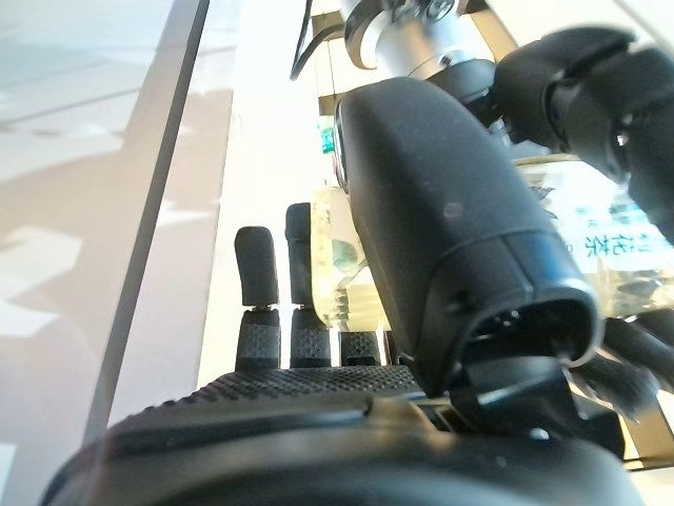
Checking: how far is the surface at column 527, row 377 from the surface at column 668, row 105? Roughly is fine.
9 cm
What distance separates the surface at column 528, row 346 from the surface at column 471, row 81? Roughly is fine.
16 cm
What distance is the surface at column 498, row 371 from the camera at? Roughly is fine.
5 cm
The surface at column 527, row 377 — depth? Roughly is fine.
5 cm
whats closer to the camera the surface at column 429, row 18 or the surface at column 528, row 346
The surface at column 528, row 346
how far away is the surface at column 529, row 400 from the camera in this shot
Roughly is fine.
5 cm
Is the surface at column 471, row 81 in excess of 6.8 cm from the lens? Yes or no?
Yes
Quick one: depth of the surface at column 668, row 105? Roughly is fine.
8 cm
